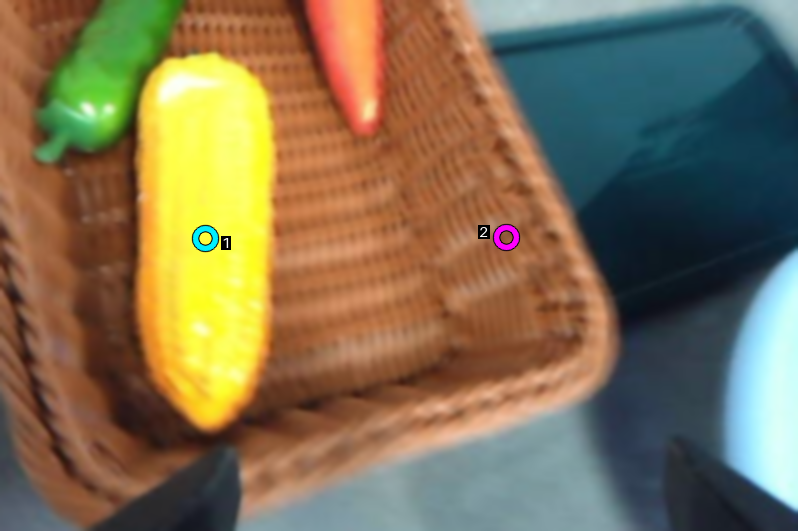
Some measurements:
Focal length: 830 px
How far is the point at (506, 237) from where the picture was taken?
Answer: 330 millimetres.
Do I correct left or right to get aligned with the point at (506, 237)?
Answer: Right.
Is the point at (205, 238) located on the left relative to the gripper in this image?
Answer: Yep.
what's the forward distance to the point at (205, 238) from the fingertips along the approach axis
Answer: 155 millimetres.
